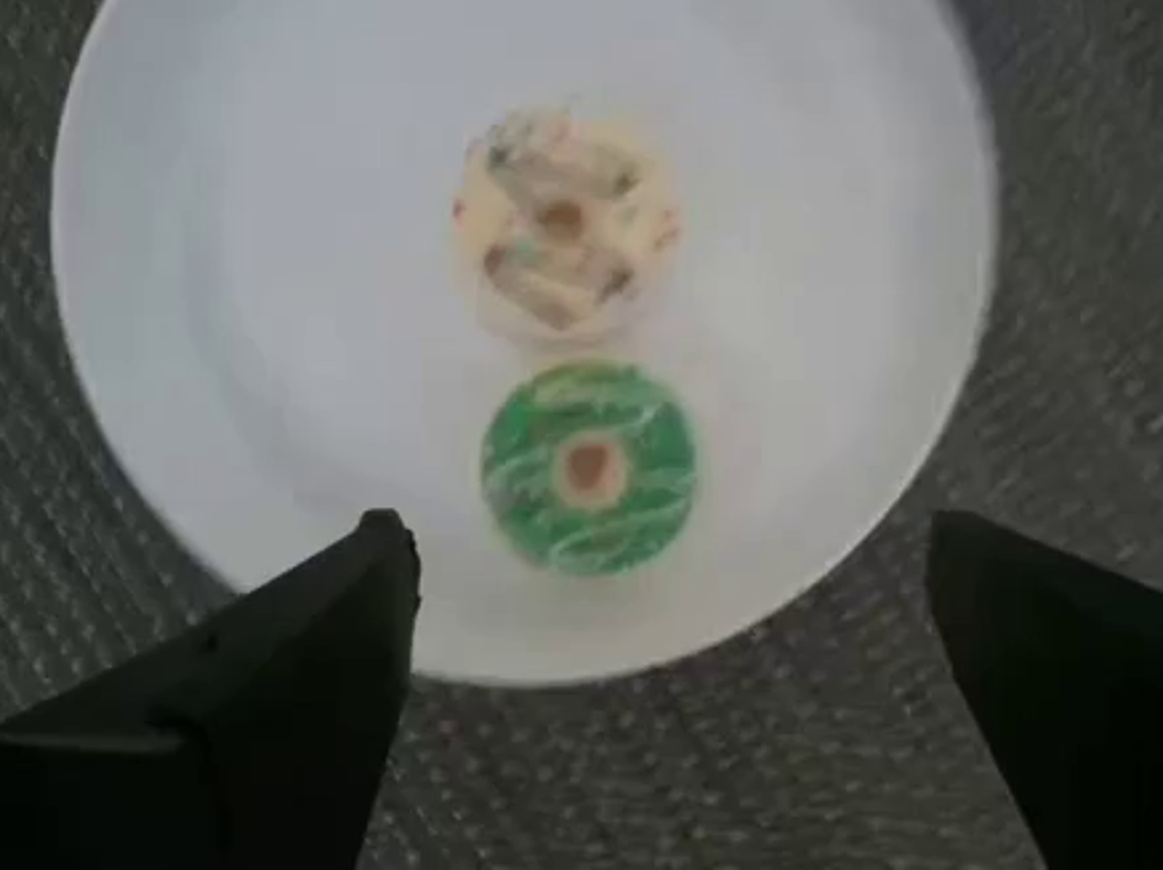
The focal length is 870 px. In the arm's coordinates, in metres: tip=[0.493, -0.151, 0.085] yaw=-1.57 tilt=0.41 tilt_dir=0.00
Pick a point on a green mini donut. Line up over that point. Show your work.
Green mini donut: at (586, 469)
Going straight down, the gripper lands at: (650, 507)
Gap right in the image ≈ -0.013 m
Gap up in the image ≈ 0.008 m
Image right, in the arm's axes = (cos(yaw), sin(yaw)) = (cos(-1.57), sin(-1.57)) = (0.001, -1.000)
Image up, in the arm's axes = (-sin(yaw), cos(yaw)) = (1.000, 0.001)
Move = gap right * image right + gap up * image up = -0.013 * (0.001, -1.000) + 0.008 * (1.000, 0.001) = (0.008, 0.013) m
New position = tip + move = (0.493, -0.151) + (0.008, 0.013) = (0.501, -0.138) m
Length of the move = sqrt(0.008^2 + 0.013^2) = 0.015 m
Lined up to begin with (within 0.02 m)? 0.015 < 0.02, so yes
